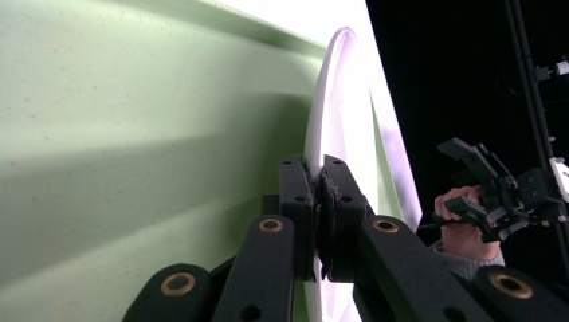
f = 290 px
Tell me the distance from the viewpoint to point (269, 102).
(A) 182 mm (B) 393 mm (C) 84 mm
A

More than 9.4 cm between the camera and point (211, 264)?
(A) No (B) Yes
B

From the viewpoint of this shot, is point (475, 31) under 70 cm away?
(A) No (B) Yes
A

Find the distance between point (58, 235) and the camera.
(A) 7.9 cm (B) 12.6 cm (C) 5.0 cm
A

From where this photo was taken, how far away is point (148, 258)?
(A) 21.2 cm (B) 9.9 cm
B

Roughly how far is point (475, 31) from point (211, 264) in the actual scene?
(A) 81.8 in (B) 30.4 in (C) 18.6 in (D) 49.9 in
D

